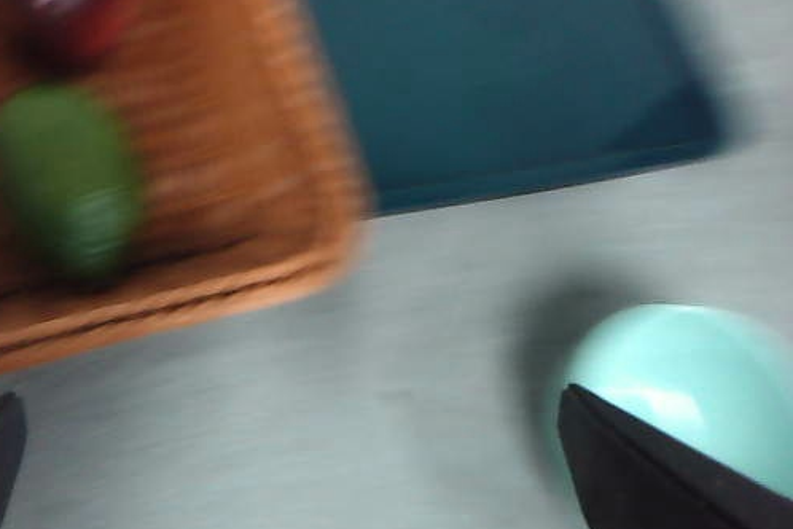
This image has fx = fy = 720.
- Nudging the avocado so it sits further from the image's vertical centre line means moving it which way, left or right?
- left
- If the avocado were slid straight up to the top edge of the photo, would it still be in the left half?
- yes
